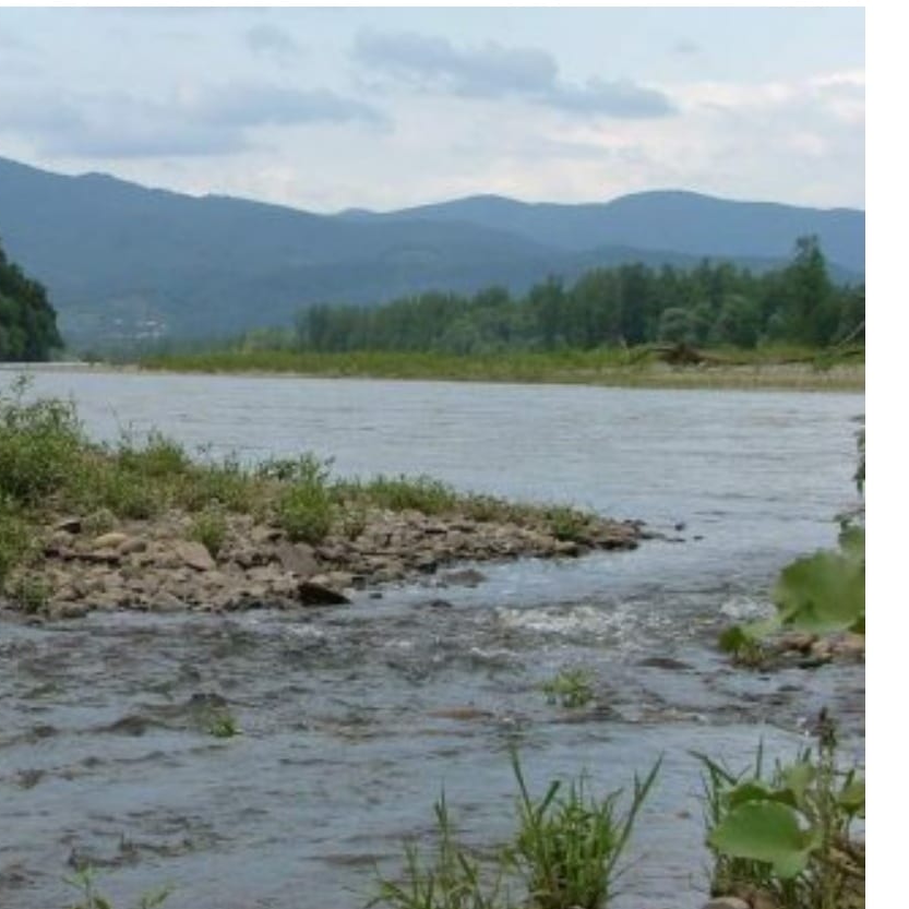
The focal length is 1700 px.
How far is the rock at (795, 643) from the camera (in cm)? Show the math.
Endpoints: (781, 639), (814, 644)
Physical size ~ 27.5 cm
Size in the image = sqrt((814 - 781)**2 + (644 - 639)**2) = 33 px
Depth = focal length * physical size / size in the image = 1700 * 27.5 / 33 = 1416.7 cm
